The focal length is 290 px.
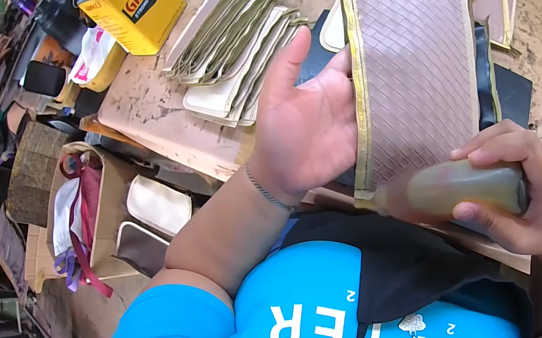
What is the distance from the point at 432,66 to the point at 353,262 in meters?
0.195

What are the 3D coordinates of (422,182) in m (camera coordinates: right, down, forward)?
(0.109, 0.009, 0.190)

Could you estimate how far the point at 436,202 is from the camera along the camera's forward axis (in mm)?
182

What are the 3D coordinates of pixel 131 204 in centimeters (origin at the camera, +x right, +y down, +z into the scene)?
(-39.8, 8.8, 74.5)

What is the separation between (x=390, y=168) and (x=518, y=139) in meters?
0.119

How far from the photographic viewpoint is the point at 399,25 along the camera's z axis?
0.220m

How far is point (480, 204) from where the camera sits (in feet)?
0.520

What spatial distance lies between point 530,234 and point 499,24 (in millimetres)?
464

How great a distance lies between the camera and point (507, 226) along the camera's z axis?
14.6 cm

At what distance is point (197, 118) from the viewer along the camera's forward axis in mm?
515

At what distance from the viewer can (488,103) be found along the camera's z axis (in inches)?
13.64

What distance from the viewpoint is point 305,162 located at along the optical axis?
239 mm

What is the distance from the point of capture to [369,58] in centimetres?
22.5

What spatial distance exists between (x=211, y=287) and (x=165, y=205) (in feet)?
1.622

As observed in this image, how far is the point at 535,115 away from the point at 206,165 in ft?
1.971

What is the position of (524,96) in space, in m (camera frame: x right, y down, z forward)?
(0.410, -0.136, 0.337)

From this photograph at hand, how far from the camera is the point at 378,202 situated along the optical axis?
0.232m

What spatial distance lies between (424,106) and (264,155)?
143 mm
